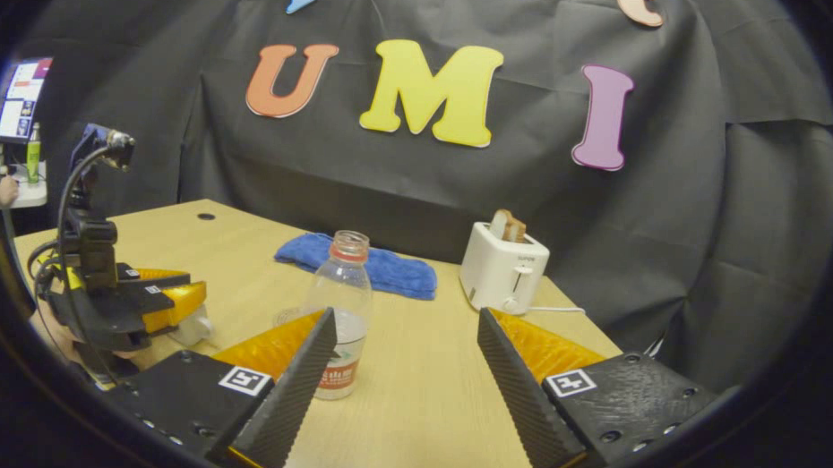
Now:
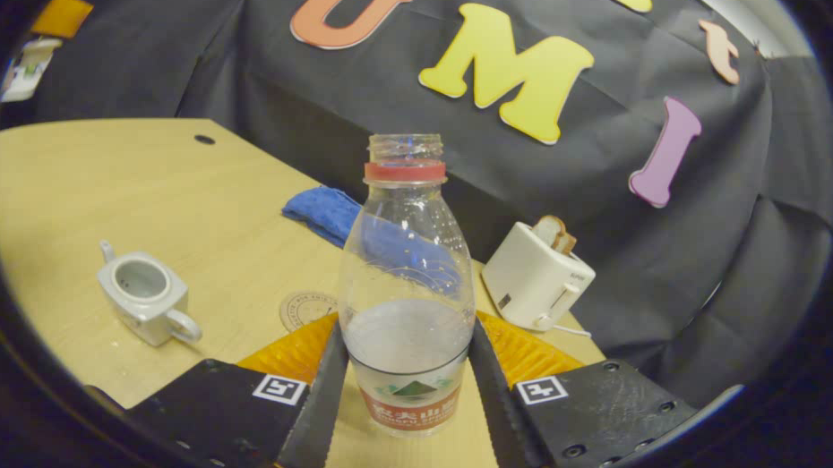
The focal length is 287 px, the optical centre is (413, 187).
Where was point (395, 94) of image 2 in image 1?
[345, 142]
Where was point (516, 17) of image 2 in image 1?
[425, 41]
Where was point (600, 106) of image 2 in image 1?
[523, 97]
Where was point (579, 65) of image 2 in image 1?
[491, 67]
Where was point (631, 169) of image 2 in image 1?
[570, 144]
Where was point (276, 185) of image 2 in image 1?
[268, 240]
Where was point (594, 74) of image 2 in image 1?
[508, 69]
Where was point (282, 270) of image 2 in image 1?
[277, 299]
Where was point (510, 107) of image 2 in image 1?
[440, 125]
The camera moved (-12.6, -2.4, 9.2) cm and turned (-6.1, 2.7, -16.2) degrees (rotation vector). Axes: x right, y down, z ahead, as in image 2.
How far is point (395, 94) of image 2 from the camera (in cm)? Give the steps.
In image 1: (345, 142)
Lens distortion: too large to triangulate
Estimated depth ≈ 65.5 cm
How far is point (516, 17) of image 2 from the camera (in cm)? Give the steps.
In image 1: (425, 41)
Lens distortion: too large to triangulate
Estimated depth ≈ 58.1 cm
